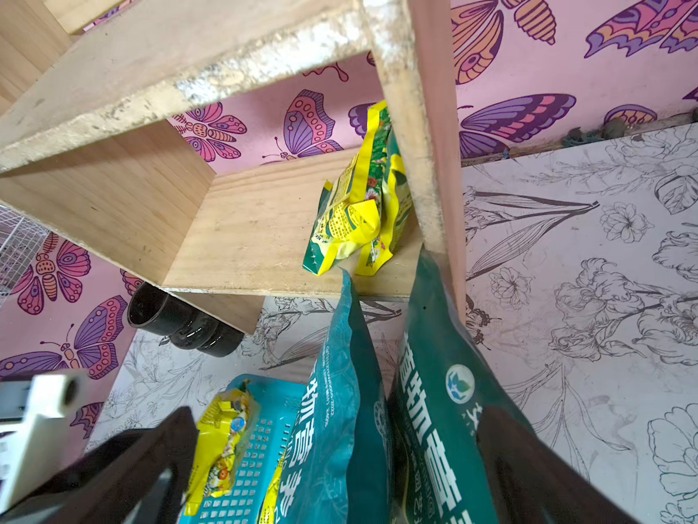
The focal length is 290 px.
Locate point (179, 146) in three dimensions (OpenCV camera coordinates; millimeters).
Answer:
(-251, -159, 426)

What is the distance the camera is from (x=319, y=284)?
0.31 m

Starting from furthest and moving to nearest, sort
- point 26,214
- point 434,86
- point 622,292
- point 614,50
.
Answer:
point 614,50
point 622,292
point 26,214
point 434,86

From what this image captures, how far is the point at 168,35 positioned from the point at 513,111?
0.55m

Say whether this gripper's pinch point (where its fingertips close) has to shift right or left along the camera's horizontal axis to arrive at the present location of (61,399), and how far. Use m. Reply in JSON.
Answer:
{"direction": "left", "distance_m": 0.210}

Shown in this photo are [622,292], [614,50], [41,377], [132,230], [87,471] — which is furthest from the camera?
[614,50]

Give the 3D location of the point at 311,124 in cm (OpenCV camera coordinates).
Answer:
(-7.7, -25.7, 58.3)

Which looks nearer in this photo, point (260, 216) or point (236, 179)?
point (260, 216)

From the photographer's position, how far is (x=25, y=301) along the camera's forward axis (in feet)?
1.90

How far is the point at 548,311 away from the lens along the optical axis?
417mm

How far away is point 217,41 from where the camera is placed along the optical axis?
11.8cm

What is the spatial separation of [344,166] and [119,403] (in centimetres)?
67.5

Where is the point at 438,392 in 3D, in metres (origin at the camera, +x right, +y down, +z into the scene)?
(0.053, 0.072, 0.177)

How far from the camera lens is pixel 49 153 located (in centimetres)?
18.3

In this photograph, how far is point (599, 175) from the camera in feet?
1.56

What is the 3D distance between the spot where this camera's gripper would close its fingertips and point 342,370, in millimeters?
124

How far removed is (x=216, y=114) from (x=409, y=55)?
61.2 cm

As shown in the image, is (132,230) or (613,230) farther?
(613,230)

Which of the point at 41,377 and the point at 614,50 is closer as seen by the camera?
the point at 41,377

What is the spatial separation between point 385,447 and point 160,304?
0.45 meters

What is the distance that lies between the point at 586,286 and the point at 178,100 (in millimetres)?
501

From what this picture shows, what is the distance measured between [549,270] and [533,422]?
0.642 feet

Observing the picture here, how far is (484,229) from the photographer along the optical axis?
505 mm

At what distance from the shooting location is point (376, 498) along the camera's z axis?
165 millimetres

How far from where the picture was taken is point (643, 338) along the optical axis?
0.37 m

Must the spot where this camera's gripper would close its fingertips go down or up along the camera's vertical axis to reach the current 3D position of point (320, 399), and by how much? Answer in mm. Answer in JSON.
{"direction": "down", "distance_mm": 53}

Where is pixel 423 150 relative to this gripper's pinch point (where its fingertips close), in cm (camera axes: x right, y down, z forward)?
(3.5, -9.4, 3.2)
